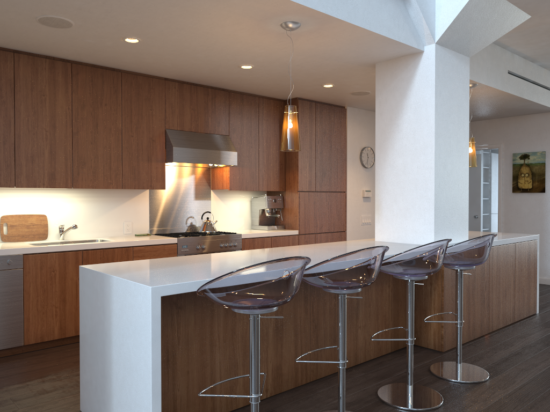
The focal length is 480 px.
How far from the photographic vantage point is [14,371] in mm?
3454

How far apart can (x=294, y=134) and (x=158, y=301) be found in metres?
1.67

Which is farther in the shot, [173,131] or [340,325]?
[173,131]

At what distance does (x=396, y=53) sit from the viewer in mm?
4096

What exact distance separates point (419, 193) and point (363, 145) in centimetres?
272

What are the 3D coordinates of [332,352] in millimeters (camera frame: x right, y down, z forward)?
(410, 1042, 3380)

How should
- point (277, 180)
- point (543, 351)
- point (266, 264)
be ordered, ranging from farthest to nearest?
point (277, 180), point (543, 351), point (266, 264)

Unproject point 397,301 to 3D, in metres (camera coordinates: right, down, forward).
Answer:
(1.00, 0.78, 3.90)

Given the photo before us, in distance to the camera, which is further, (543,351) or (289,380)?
(543,351)

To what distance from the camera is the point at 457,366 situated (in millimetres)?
3411

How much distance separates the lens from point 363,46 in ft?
12.8

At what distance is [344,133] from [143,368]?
15.8 ft

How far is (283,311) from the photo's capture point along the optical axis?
306 centimetres

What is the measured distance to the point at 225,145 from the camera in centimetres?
528

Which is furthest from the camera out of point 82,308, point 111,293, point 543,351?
point 543,351

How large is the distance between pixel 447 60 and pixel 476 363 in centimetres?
249

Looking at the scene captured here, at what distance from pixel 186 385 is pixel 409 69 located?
3125 millimetres

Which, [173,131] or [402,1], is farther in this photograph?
[173,131]

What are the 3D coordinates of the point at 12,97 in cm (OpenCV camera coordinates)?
(-218, -90, 396)

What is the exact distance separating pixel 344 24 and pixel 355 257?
1875 millimetres

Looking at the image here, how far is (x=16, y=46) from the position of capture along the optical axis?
3.91 metres

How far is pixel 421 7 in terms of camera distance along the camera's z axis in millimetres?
3803

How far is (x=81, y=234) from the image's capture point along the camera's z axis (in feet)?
15.5
